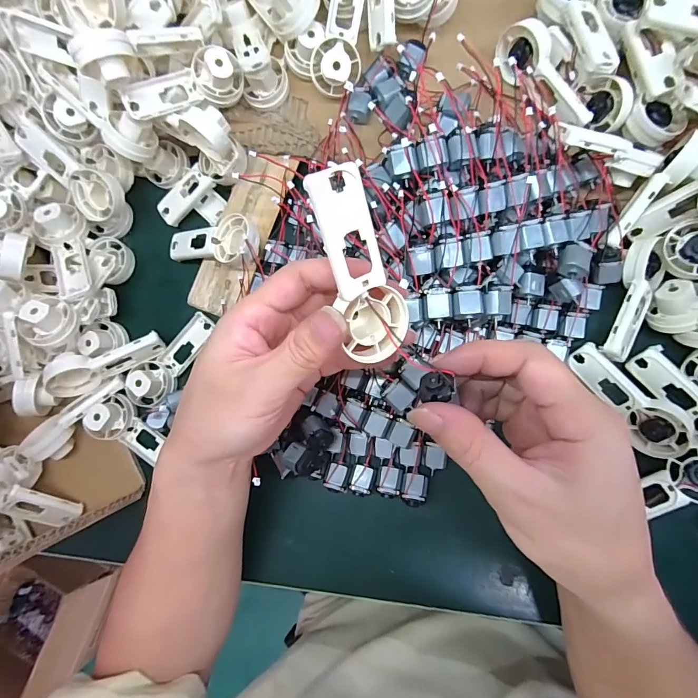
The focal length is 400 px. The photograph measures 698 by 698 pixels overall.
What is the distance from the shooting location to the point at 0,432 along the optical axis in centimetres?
34.2

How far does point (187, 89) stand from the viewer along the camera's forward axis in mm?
316

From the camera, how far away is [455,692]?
0.297 metres

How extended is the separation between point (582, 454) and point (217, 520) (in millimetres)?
207

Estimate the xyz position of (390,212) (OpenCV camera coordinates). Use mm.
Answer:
(29, -95, 277)

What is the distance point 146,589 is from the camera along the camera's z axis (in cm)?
26.0

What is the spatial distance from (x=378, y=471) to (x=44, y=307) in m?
0.285

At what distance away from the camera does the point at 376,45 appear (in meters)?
0.310

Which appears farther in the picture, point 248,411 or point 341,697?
point 341,697

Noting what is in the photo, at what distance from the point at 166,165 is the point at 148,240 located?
69mm

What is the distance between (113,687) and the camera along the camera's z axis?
0.260 metres

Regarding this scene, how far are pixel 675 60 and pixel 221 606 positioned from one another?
1.615ft

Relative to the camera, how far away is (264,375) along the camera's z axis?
0.624ft

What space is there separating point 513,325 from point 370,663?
279mm

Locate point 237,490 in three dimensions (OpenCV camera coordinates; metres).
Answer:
(-0.070, 0.088, 0.250)

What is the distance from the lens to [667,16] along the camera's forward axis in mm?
261

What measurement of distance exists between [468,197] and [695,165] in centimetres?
15.9

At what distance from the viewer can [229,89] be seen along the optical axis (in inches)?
12.60

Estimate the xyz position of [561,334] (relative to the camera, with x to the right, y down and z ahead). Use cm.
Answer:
(16.1, -1.1, 30.3)

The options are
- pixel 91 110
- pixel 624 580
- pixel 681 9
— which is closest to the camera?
pixel 624 580

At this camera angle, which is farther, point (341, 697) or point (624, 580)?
point (341, 697)

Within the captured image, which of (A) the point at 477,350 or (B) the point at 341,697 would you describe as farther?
(B) the point at 341,697

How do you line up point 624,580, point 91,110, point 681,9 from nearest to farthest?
1. point 624,580
2. point 681,9
3. point 91,110
